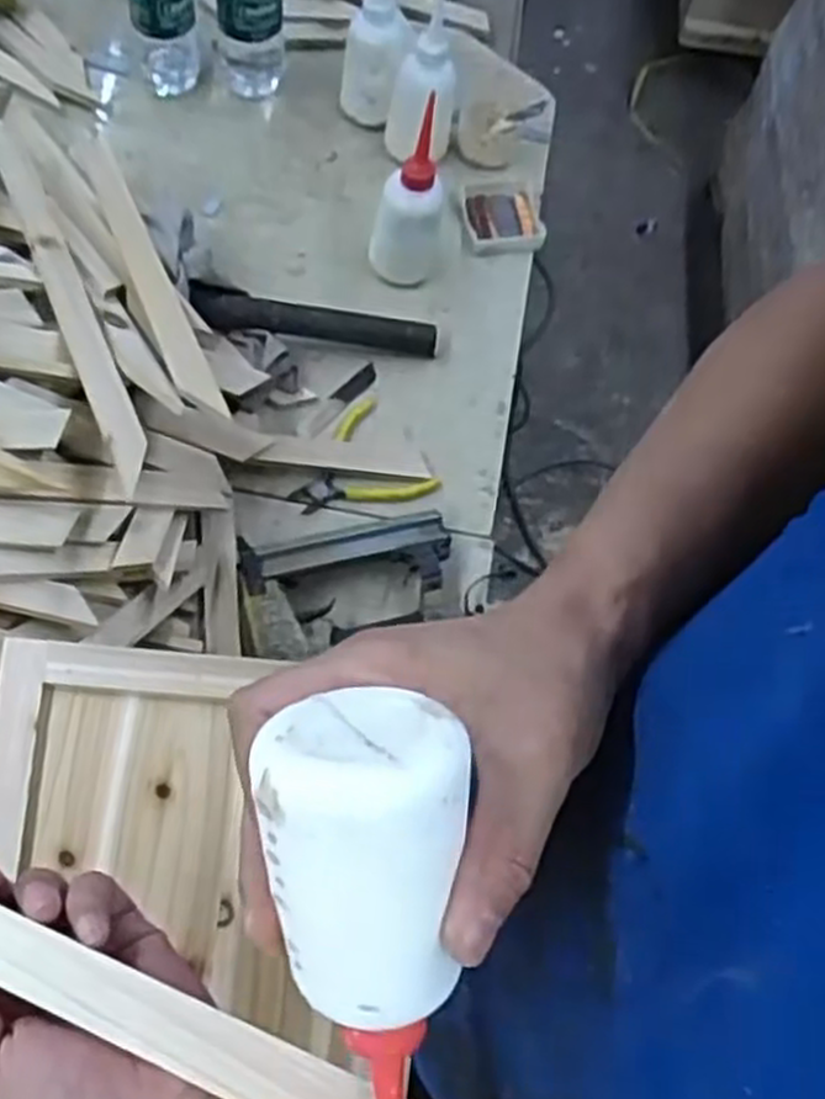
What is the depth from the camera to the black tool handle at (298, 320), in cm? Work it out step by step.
Edge pixels: (190, 302), (437, 350)
Real span across the view ≈ 22.3 cm
Span in pixels = √((437 - 190)² + (350 - 302)²) = 252 px
Focal length ≈ 960 px
Depth = focal length × real span / span in pixels = 960 × 22.3 / 252 = 85.0 cm
